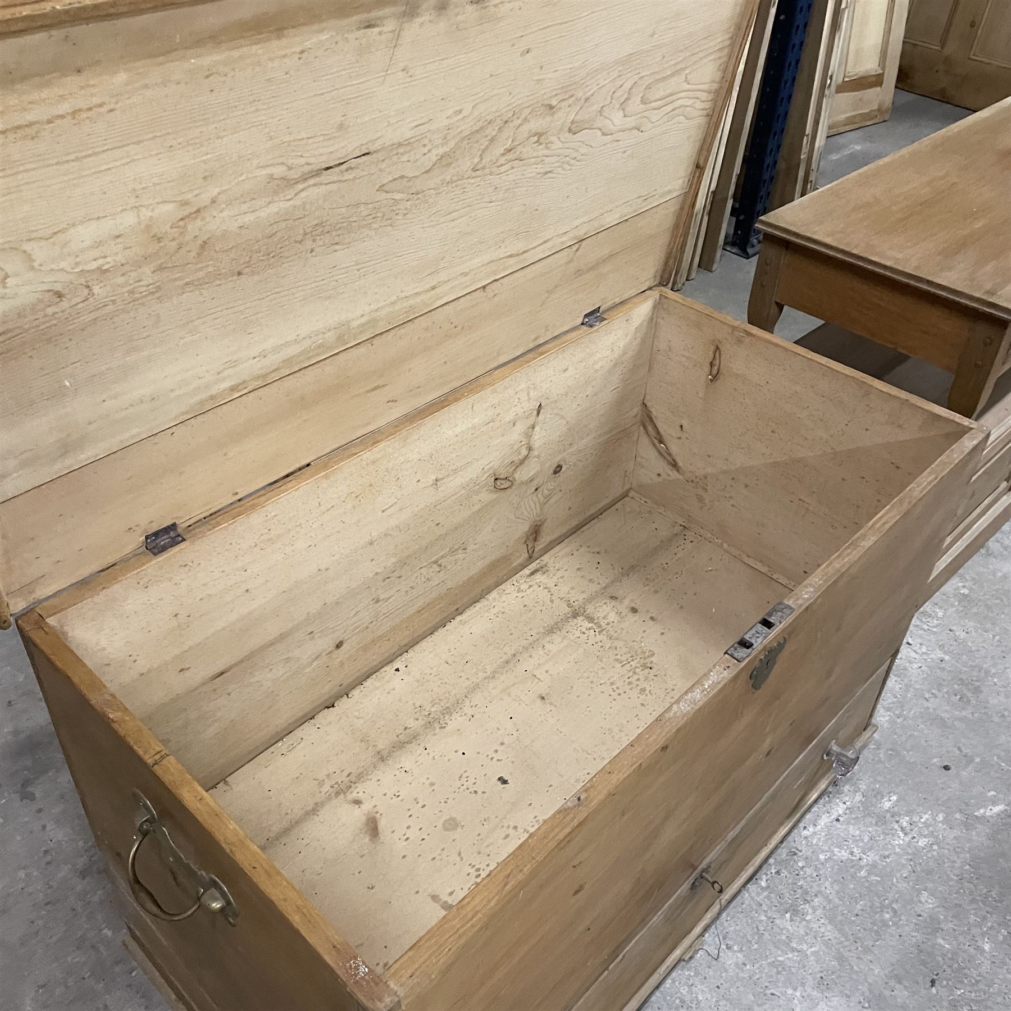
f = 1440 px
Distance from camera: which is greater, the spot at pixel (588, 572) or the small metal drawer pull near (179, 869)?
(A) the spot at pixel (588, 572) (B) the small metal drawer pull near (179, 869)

A

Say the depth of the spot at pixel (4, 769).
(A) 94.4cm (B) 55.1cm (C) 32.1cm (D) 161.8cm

D

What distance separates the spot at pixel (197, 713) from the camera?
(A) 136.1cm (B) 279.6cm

A

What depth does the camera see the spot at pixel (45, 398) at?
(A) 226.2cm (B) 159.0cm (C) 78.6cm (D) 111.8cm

D

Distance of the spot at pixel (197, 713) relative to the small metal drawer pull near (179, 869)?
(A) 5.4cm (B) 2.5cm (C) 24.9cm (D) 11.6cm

C

